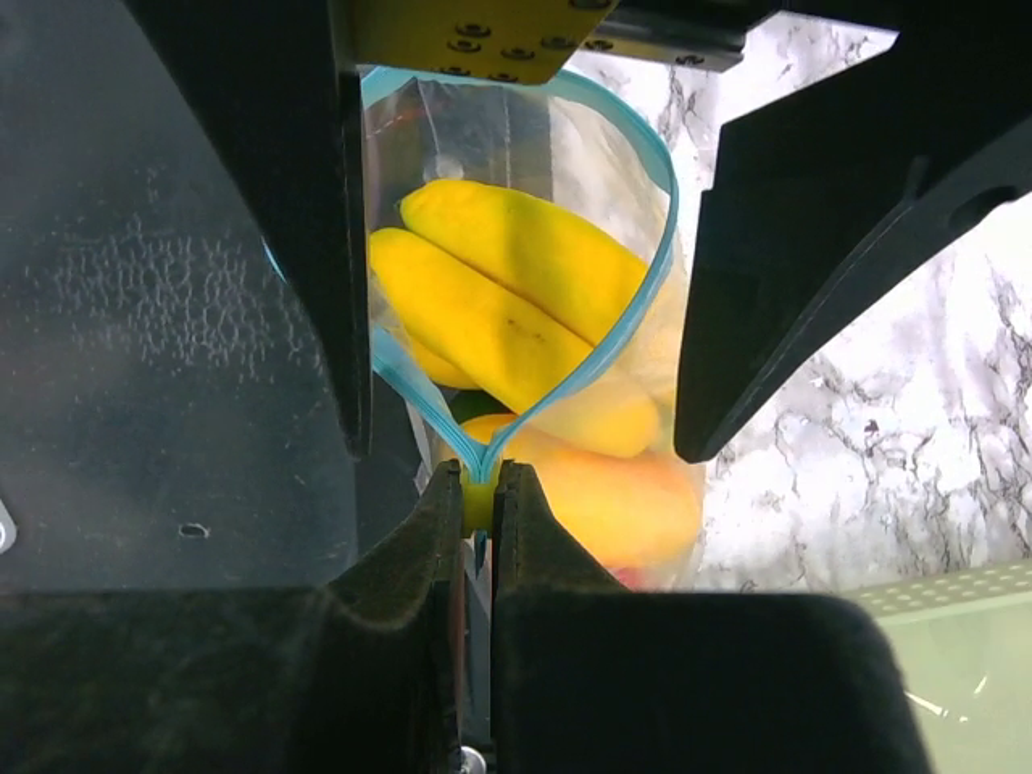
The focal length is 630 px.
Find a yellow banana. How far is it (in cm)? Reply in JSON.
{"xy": [518, 237], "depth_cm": 22.5}
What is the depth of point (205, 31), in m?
0.06
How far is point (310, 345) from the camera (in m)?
0.48
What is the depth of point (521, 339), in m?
0.22
